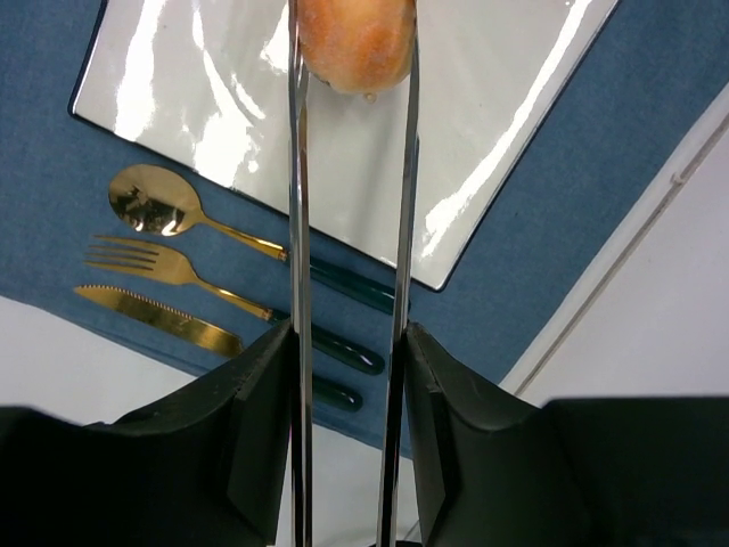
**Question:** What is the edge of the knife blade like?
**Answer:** The knife blade has a serrated edge with small teeth.

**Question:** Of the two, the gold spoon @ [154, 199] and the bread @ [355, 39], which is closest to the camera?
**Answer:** the bread

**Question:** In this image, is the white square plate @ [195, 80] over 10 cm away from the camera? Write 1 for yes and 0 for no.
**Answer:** 1

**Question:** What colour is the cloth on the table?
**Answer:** The cloth is blue.

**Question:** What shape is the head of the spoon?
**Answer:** The head of the spoon is oval.

